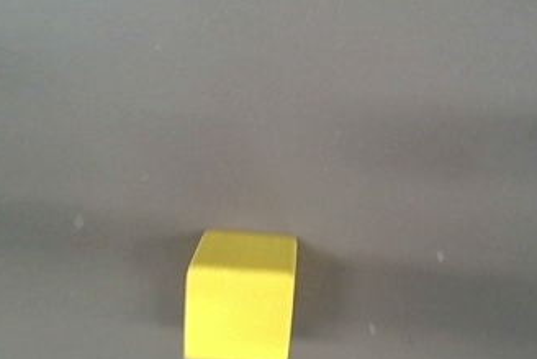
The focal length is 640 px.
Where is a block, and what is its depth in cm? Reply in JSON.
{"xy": [243, 299], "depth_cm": 29.3}
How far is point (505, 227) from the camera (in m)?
0.33
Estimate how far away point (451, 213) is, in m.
0.33
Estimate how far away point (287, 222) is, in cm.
33.3
